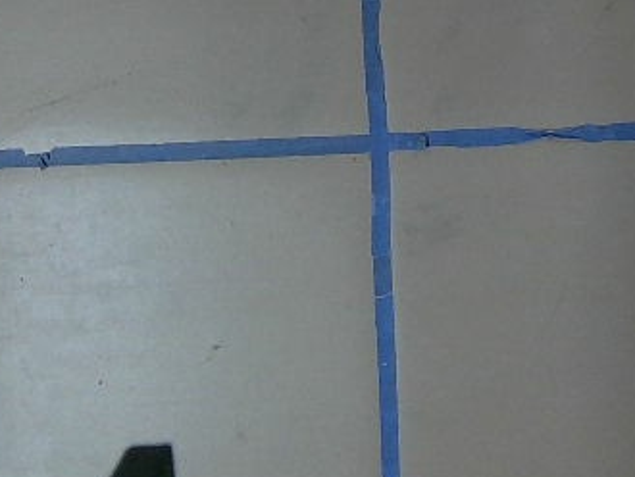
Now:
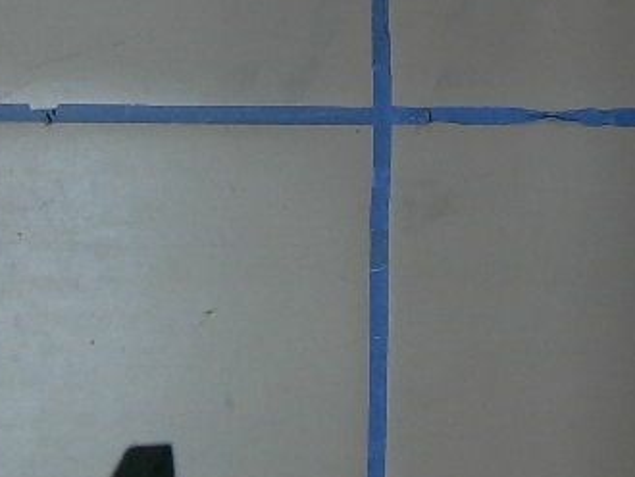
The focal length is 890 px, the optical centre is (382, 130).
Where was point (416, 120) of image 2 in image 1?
[414, 145]
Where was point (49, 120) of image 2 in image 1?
[44, 164]
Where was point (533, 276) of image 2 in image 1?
[539, 295]
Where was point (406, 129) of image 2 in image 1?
[404, 155]
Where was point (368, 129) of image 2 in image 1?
[365, 157]
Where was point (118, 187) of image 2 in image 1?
[117, 227]
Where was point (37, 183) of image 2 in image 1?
[36, 228]
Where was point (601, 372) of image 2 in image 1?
[611, 387]
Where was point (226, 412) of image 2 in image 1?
[238, 445]
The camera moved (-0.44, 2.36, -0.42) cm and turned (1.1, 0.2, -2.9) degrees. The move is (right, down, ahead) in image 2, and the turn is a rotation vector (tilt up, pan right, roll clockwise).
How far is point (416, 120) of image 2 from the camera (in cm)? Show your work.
Match in image 1: (414, 145)
Lens distortion: small
With the camera's turn undone = (414, 145) rotated by (-1.1, -0.2, 2.9) degrees = (410, 164)
Disparity in y = 164 - 120 = 44 px
Pixels from centre = 164 - 130 = 34 px
Depth = (focal length * move down - pixels from centre * move ahead) / disparity = (890 * 2.36 - 34 * (-0.42)) / 44 = (2100.4 - (-14.28)) / 44 = 2114.68 / 44 = 48.1 cm
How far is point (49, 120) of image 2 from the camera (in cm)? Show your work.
Match in image 1: (44, 164)
Lens distortion: small
With the camera's turn undone = (44, 164) rotated by (-1.1, -0.2, 2.9) degrees = (38, 164)
Disparity in y = 164 - 120 = 44 px
Pixels from centre = 164 - 130 = 34 px
Depth = (focal length * move down - pixels from centre * move ahead) / disparity = (890 * 2.36 - 34 * (-0.42)) / 44 = (2100.4 - (-14.28)) / 44 = 2114.68 / 44 = 48.1 cm
